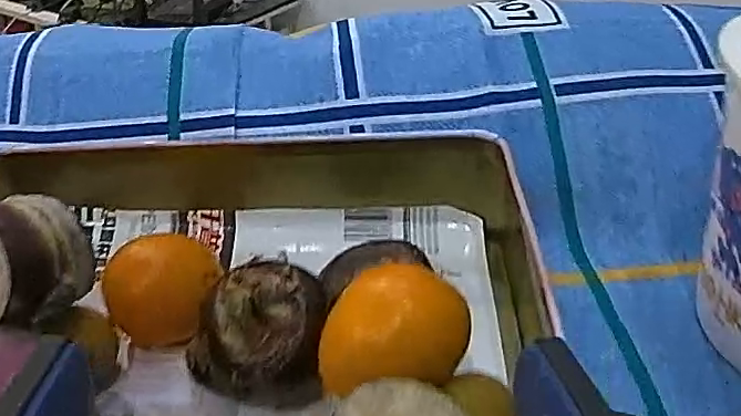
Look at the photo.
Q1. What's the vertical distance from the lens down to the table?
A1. ~165 millimetres.

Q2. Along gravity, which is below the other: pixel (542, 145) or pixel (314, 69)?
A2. Pixel (542, 145).

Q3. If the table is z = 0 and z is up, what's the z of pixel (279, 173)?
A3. ~31 millimetres.

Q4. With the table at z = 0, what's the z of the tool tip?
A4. ~66 millimetres.

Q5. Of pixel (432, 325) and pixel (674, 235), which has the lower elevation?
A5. Pixel (674, 235).

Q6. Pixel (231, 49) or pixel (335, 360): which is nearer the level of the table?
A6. Pixel (335, 360).

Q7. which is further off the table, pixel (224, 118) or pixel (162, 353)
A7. Pixel (224, 118).

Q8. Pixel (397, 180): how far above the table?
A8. ~26 millimetres.

